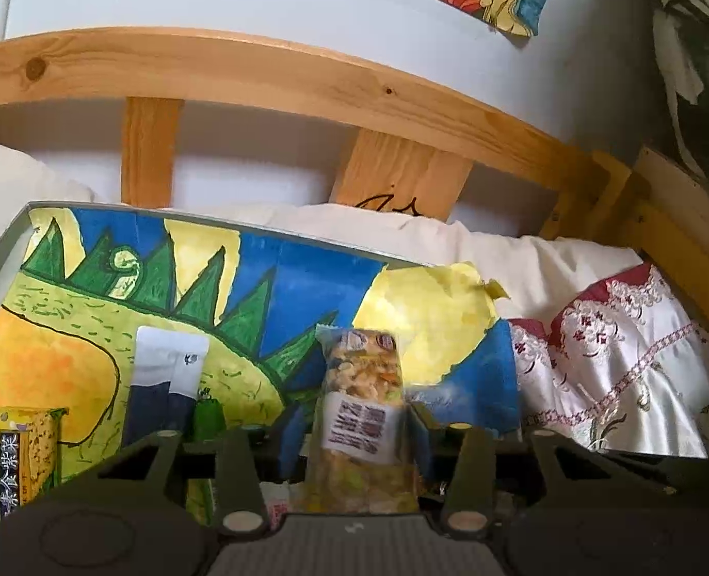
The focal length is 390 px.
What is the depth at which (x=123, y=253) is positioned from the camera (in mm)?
227

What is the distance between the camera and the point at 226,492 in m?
0.065

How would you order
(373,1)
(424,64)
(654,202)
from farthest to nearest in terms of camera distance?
(654,202)
(424,64)
(373,1)

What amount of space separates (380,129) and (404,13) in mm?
134

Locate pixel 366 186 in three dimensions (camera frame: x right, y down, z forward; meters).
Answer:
(0.011, -0.090, 0.334)

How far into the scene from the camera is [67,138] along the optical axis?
23.7 cm

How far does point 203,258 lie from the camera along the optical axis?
24.1cm

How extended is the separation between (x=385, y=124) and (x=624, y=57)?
1.246 feet

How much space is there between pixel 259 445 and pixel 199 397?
0.113m

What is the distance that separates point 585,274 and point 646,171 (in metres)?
0.274

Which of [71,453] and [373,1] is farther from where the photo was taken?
[373,1]

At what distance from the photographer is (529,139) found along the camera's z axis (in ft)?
1.099

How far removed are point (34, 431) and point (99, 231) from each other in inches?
5.58

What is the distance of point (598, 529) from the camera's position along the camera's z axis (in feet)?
0.153

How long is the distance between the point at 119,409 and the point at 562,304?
32.1cm

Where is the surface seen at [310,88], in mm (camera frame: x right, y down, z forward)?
(-33, -152, 262)

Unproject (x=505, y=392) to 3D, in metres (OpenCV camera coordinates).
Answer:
(0.094, 0.063, 0.217)

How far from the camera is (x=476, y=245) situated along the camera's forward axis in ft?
1.053

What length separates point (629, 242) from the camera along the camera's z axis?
1.328 feet

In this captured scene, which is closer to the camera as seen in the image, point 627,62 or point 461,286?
point 461,286

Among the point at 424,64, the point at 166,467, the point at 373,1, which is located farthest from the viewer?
the point at 424,64

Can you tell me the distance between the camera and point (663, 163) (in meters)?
0.369
